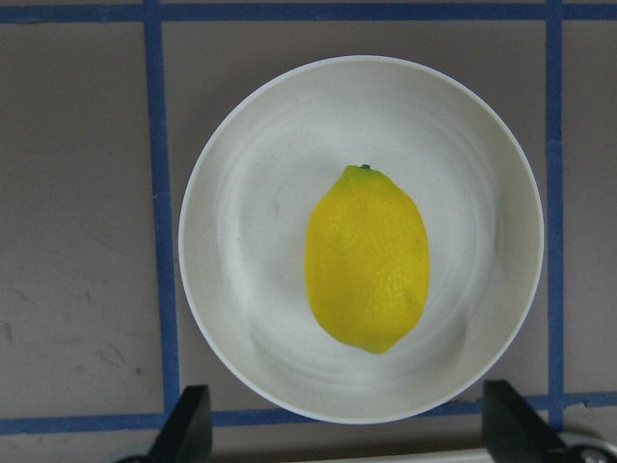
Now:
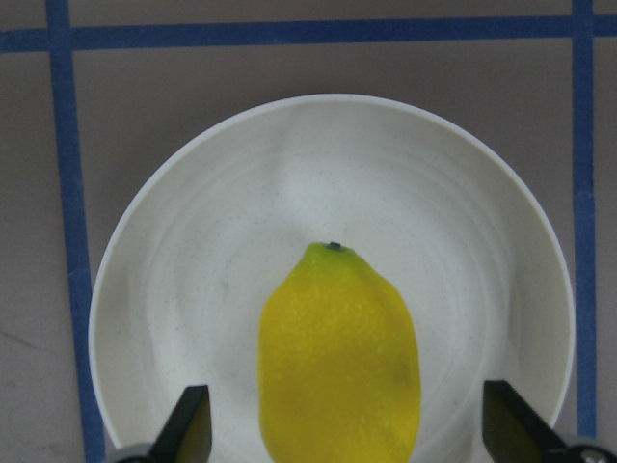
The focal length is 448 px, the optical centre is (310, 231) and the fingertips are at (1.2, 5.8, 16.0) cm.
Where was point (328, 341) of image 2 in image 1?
[364, 225]
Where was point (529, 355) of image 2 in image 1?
[510, 263]
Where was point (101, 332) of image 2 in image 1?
[187, 232]
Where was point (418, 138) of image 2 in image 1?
[428, 91]
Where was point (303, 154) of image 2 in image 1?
[338, 104]
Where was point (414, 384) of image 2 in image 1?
[425, 259]
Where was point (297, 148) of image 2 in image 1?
[334, 99]
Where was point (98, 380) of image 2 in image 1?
[184, 268]
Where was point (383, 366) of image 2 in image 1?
[404, 242]
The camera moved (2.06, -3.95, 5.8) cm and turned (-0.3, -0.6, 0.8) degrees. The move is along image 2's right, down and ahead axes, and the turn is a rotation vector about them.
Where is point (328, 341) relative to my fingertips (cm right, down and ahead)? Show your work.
Same point in image 1: (364, 225)
Lens distortion: small
Without the rotation = (364, 225) rotated by (0.3, 0.6, -0.8) degrees = (369, 222)
Shift in y = 222 - 341 = -119 px
Pixels from centre = 222 - 231 = -9 px
Depth = (focal length * move down - pixels from centre * move ahead) / shift = (448 * (-3.95) - (-9) * 5.8) / (-119) = (-1769.6 - (-52.2)) / (-119) = -1717.4 / (-119) = 14.4 cm
Right of the camera = (x - centre x) * depth / focal length = (328 - 310) * 14.4 / 448 = 0.6 cm
Down from the camera = (y - centre y) * depth / focal length = (341 - 231) * 14.4 / 448 = 3.5 cm
From the fingertips = (right, down, depth) - fingertips = (0.6, 3.5, 14.4) - (1.2, 5.8, 16.0) = (-0.6, -2.3, -1.6) cm
Between the fingers? no
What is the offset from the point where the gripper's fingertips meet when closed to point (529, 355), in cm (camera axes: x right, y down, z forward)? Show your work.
Same point in image 1: (510, 263)
Lens distortion: small
Without the rotation = (510, 263) rotated by (0.3, 0.6, -0.8) degrees = (516, 258)
Shift in y = 258 - 355 = -97 px
Pixels from centre = 258 - 231 = 27 px
Depth = (focal length * move down - pixels from centre * move ahead) / shift = (448 * (-3.95) - 27 * 5.8) / (-97) = (-1769.6 - 156.6) / (-97) = -1926.2 / (-97) = 19.9 cm
Right of the camera = (x - centre x) * depth / focal length = (529 - 310) * 19.9 / 448 = 9.7 cm
Down from the camera = (y - centre y) * depth / focal length = (355 - 231) * 19.9 / 448 = 5.5 cm
From the fingertips = (right, down, depth) - fingertips = (9.7, 5.5, 19.9) - (1.2, 5.8, 16.0) = (8.5, -0.3, 3.9) cm
Between the fingers? no
